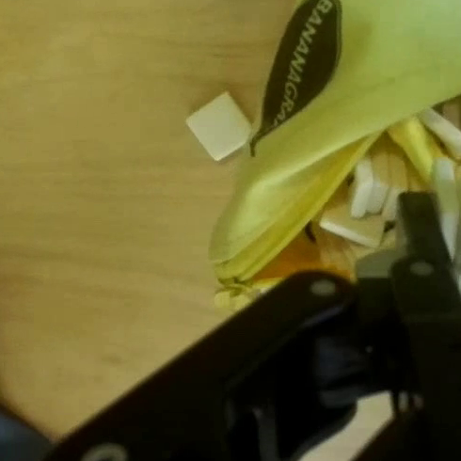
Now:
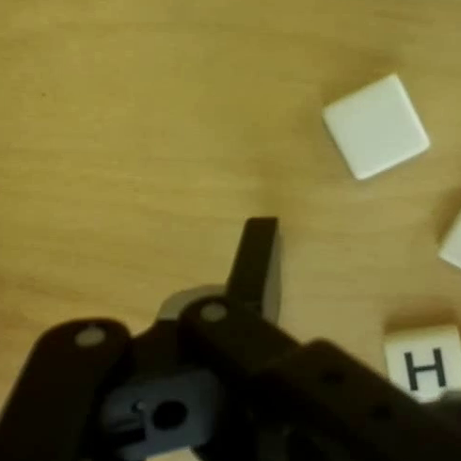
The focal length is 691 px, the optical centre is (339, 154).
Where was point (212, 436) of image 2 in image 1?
on the gripper
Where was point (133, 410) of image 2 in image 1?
on the gripper
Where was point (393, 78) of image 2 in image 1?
[226, 95]
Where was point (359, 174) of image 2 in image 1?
[216, 157]
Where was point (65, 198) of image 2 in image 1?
[35, 194]
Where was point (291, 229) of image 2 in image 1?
[181, 198]
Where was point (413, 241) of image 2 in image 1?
hidden
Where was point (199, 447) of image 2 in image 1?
on the gripper
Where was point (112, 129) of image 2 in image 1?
[58, 146]
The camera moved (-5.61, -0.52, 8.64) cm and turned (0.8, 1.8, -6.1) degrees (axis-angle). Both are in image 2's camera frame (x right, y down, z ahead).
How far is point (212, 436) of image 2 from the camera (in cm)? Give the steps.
Match in image 1: it moves with the camera, so can't triangulate
Depth ≈ 11.6 cm
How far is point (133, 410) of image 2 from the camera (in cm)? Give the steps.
Match in image 1: it moves with the camera, so can't triangulate
Depth ≈ 11.0 cm
